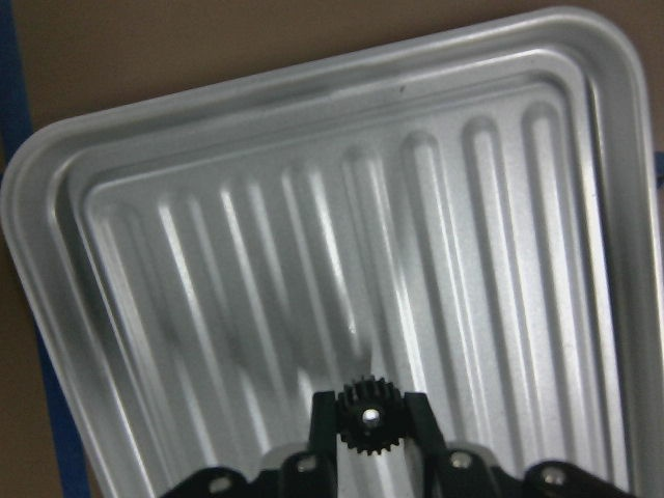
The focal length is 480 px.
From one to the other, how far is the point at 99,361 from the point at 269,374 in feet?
0.19

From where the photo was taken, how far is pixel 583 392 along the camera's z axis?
0.18m

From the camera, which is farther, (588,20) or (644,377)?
(644,377)

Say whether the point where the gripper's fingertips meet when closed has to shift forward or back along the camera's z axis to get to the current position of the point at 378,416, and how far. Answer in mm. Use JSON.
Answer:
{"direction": "back", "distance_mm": 18}

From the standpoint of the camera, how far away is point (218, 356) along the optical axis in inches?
6.72

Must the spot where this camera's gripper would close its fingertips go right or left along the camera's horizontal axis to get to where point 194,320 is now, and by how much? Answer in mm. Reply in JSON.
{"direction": "left", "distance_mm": 60}

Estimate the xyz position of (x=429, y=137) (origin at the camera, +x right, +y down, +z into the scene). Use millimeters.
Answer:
(32, -37, 161)

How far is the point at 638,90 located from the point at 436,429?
12.5 centimetres

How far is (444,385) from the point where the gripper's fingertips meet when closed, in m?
0.04

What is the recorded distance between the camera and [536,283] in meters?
0.17

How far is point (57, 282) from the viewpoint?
156 millimetres

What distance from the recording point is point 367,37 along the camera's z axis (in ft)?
0.51

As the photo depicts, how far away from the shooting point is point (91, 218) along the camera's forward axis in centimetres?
15.8

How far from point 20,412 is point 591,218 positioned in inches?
8.45

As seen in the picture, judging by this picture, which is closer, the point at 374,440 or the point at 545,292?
the point at 374,440

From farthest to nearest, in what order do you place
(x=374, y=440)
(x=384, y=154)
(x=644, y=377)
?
(x=644, y=377) > (x=384, y=154) > (x=374, y=440)

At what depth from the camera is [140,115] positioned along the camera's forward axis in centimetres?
14.8

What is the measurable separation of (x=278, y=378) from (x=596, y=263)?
0.12 meters

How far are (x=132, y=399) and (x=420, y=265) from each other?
11.3 cm

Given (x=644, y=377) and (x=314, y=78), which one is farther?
(x=644, y=377)

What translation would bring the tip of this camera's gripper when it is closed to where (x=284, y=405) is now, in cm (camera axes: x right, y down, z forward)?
(-3.0, -0.1, 1.6)

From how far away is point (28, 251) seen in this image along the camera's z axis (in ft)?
0.49

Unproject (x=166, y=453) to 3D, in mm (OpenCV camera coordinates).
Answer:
(-61, 75, 176)

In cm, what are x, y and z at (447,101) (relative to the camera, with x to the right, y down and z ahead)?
(3.7, -4.9, 15.9)

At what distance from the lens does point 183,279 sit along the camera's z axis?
16.4 cm

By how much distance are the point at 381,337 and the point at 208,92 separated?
101 millimetres

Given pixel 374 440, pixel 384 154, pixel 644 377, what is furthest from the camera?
pixel 644 377
